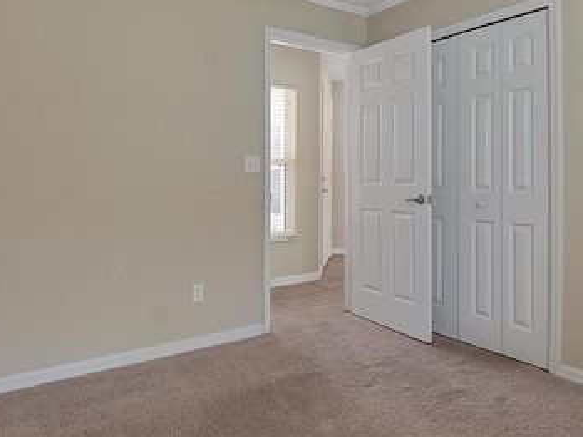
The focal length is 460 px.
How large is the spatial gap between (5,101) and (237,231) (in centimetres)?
154

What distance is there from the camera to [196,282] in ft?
10.1

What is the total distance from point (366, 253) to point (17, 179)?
240cm

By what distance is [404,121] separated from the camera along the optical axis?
3212mm

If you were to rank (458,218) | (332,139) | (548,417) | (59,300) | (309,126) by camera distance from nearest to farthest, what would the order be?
(548,417)
(59,300)
(458,218)
(309,126)
(332,139)

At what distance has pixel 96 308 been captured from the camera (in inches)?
107

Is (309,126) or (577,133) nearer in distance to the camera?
(577,133)

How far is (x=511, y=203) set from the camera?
9.13 ft

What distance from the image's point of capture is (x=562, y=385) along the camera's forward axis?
97.7 inches

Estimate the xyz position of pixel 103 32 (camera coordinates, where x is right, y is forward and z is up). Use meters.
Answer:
(-1.09, 2.65, 1.08)

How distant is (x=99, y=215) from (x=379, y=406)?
6.04ft

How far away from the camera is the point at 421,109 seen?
10.1ft

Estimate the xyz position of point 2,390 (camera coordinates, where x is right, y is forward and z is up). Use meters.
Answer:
(-1.49, 2.47, -0.88)

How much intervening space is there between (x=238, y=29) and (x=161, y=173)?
3.72ft

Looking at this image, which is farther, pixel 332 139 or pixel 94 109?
pixel 332 139

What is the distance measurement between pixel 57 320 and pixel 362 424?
5.66ft

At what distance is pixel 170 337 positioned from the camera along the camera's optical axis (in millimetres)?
2993

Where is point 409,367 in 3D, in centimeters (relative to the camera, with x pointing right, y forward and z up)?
(69, 274, -87)

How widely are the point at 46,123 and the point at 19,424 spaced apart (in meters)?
1.49

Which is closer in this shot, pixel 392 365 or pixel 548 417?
pixel 548 417

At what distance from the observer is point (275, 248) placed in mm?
4990

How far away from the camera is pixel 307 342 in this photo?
10.4 ft

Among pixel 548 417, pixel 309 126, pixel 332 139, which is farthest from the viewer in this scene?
pixel 332 139
